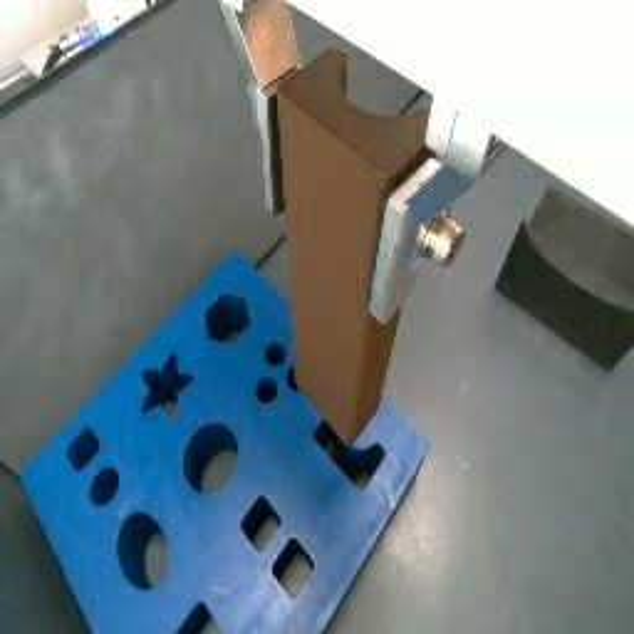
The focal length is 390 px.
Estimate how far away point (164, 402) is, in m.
0.371
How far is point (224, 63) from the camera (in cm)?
40.5
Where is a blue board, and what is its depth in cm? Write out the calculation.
Position in the image: (278, 546)
Edge pixels: (107, 383), (336, 606)
Apparent span = √((336 - 107)² + (606 - 383)²) = 320 px
True span ≈ 22.9 cm
Depth = focal length · true span / apparent span = 390 · 22.9 / 320 = 27.9 cm
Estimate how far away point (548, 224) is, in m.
0.425
